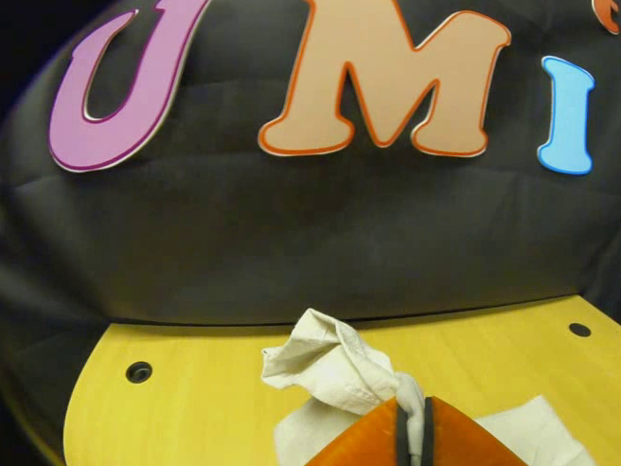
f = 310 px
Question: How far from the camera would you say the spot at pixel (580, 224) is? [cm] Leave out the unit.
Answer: 40.5

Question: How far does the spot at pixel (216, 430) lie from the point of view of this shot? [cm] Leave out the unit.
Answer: 29.1

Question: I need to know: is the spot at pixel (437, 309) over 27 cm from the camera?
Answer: yep

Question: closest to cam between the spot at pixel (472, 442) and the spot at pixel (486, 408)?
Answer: spot at pixel (472, 442)

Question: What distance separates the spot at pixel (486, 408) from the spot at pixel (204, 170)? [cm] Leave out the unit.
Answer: 48.7

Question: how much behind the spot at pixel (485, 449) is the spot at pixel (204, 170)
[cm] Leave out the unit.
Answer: 28.5

